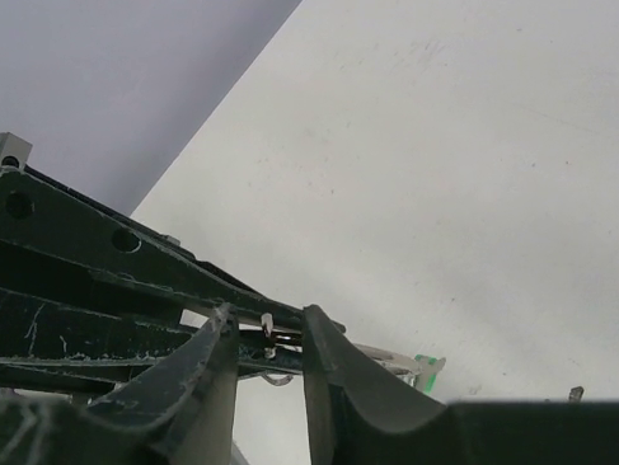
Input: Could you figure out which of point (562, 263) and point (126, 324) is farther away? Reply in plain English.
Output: Point (562, 263) is the more distant one.
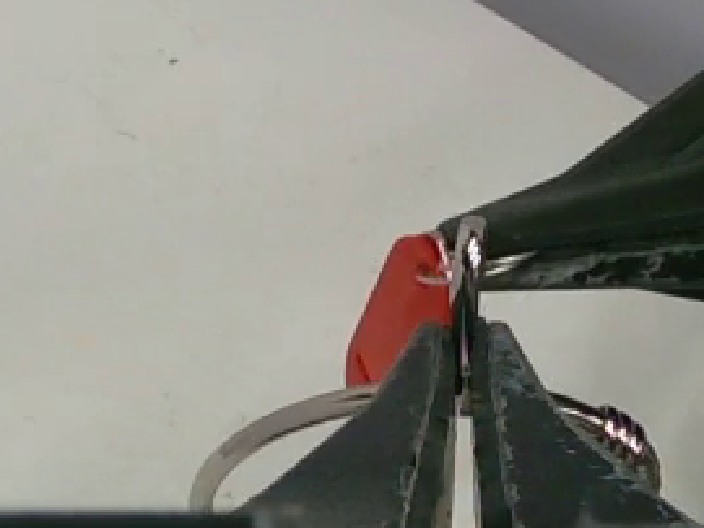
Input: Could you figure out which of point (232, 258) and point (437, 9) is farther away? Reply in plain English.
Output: Point (437, 9) is the more distant one.
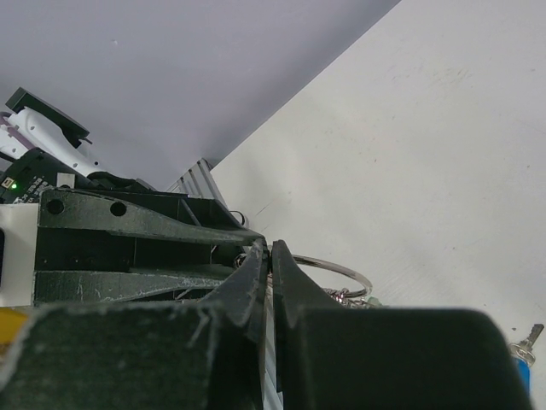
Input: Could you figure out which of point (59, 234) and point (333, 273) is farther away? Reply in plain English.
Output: Point (333, 273) is the more distant one.
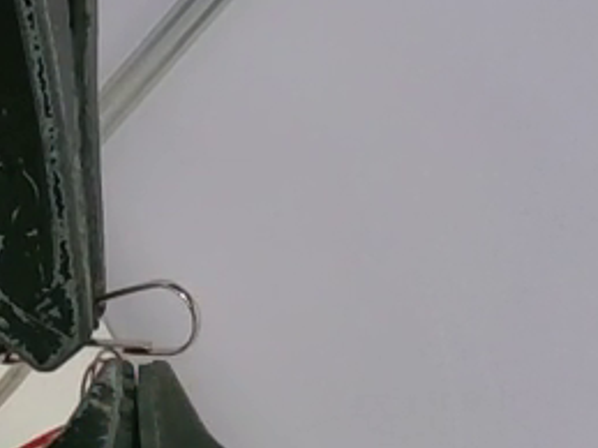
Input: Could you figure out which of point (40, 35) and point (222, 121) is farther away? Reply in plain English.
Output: Point (222, 121) is the more distant one.
